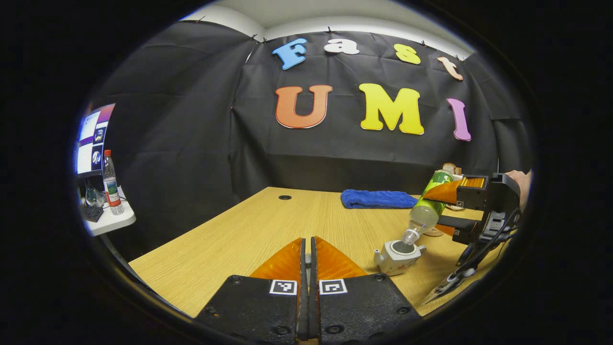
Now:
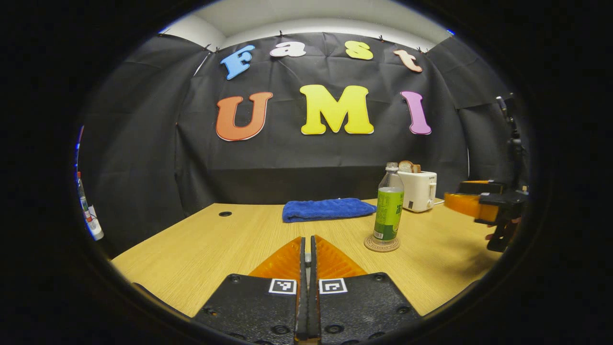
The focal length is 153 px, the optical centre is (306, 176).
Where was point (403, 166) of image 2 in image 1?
[447, 167]
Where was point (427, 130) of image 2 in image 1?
[468, 137]
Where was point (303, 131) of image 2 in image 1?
[363, 126]
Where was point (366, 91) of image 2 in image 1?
[418, 94]
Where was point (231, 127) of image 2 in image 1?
[292, 115]
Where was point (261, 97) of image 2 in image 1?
[321, 89]
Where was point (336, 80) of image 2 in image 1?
[391, 81]
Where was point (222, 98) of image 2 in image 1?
[281, 87]
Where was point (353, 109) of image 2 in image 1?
[407, 110]
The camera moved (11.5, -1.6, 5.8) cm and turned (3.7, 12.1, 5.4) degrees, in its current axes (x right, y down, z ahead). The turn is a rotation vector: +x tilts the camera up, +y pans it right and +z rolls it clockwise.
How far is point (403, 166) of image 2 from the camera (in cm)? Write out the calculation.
In image 1: (447, 167)
Lens distortion: too large to triangulate
Depth by eye ≈ 51.5 cm
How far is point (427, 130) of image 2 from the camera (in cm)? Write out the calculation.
In image 1: (468, 137)
Lens distortion: too large to triangulate
Depth by eye ≈ 60.4 cm
